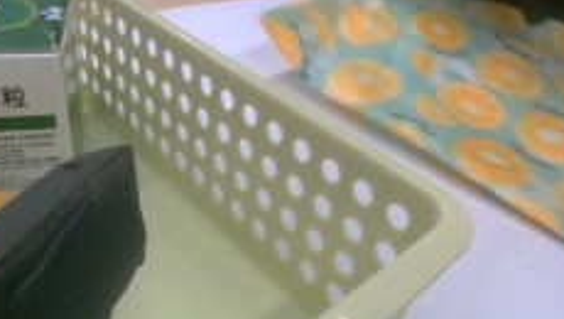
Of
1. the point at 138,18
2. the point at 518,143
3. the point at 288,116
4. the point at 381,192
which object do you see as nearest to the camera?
the point at 381,192

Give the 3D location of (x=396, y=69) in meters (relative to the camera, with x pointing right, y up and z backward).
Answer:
(0.088, 0.069, -0.402)

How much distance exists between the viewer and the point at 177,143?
0.857ft

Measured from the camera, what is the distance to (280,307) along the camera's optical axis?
220 millimetres

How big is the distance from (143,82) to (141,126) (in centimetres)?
2.6

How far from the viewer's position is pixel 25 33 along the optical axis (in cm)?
23.2

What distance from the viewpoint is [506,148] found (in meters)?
0.34

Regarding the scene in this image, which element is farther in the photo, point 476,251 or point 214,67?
point 476,251

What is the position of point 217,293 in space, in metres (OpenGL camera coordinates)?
(-0.026, -0.055, -0.224)

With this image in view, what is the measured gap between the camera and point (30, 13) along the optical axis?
25.0cm

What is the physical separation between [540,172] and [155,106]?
0.23 metres

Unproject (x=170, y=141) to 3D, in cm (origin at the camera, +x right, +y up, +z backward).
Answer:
(-5.4, 0.9, -26.6)

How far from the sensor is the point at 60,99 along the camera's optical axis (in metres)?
0.23

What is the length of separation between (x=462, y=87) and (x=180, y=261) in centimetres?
26.2

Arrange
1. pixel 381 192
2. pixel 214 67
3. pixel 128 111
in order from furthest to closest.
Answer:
pixel 128 111 > pixel 214 67 > pixel 381 192

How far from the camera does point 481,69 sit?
416mm

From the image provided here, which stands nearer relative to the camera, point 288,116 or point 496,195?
point 288,116

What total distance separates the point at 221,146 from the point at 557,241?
18.5 centimetres

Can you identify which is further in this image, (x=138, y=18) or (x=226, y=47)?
(x=226, y=47)

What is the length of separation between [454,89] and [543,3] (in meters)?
0.11

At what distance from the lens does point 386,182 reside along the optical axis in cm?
16.8

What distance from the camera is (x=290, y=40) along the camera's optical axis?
0.40 meters

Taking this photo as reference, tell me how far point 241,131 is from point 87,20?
142mm
